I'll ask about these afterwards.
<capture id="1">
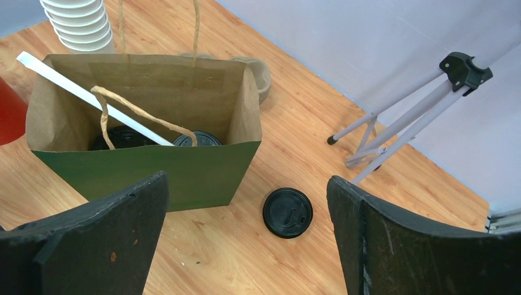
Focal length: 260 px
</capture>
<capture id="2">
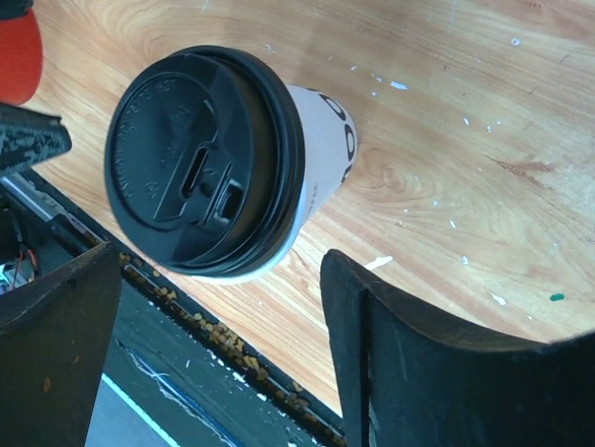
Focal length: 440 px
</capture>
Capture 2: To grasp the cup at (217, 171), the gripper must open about 8.8 centimeters.
